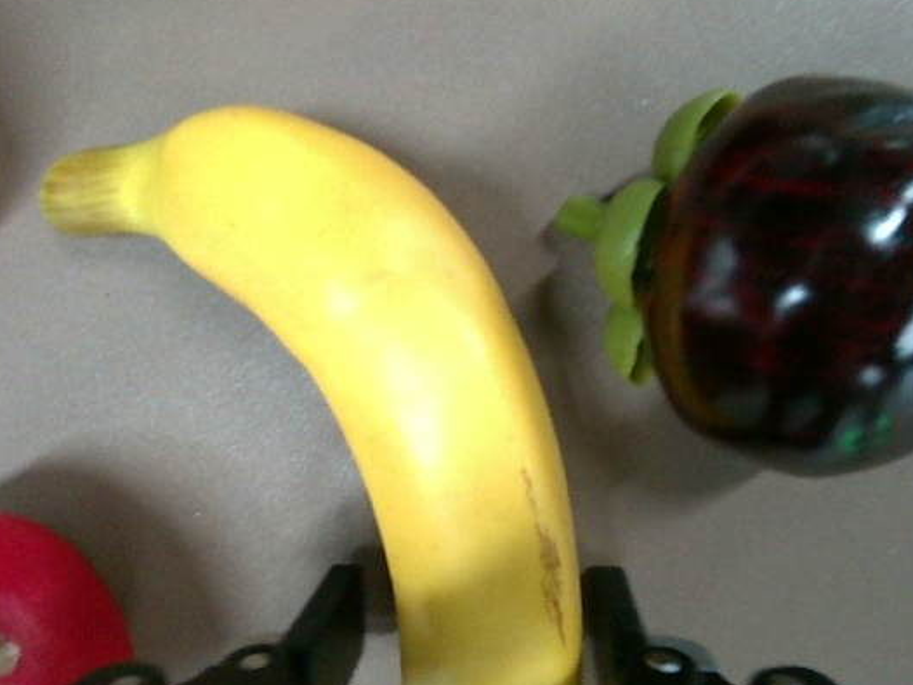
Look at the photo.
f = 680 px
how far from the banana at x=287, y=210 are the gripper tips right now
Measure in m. 0.107
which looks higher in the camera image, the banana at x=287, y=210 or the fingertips the banana at x=287, y=210
